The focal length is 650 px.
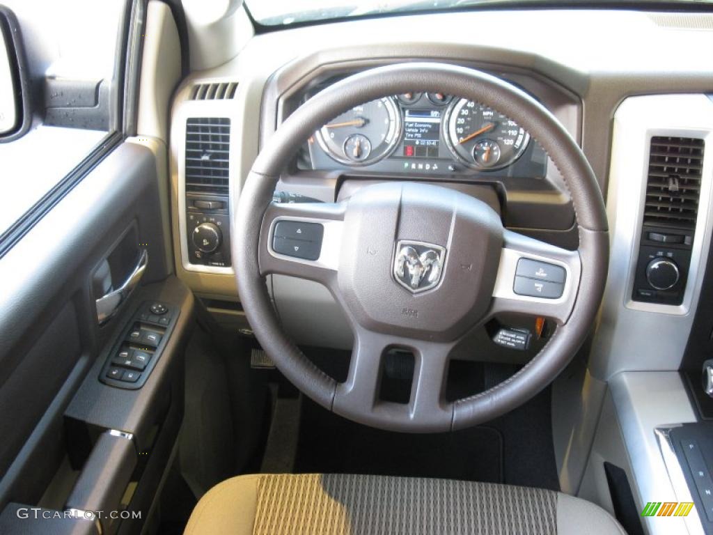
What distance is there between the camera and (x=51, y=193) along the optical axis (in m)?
1.09

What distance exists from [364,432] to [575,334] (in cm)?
103

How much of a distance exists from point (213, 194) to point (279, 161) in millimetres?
398

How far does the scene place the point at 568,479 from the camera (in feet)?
4.85

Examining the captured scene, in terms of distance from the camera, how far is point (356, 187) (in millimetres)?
1255

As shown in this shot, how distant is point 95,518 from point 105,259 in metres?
0.43

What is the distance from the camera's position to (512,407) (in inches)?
38.7

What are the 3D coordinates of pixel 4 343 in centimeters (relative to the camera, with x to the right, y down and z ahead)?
(-46, 10, 84)

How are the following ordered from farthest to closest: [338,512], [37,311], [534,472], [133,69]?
[534,472] > [133,69] > [338,512] > [37,311]

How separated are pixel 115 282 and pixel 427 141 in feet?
2.14

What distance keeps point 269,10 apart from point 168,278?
2.17 ft

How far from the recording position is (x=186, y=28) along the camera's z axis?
1356 millimetres

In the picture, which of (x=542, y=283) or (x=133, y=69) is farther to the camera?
(x=133, y=69)

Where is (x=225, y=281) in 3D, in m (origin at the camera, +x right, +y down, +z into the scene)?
(-0.28, 0.03, 1.37)

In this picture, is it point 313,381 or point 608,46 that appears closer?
point 313,381

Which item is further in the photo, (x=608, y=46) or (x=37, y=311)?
(x=608, y=46)

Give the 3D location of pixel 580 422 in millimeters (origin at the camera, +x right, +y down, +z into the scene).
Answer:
(485, 336, 1401)

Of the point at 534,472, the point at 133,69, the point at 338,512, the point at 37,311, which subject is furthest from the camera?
the point at 534,472

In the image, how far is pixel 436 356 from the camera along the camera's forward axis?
40.0 inches

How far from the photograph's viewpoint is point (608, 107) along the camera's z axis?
3.99 ft

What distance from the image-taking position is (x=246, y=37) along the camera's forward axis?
1460mm

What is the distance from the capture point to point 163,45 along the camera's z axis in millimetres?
1307

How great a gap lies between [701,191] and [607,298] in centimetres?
25
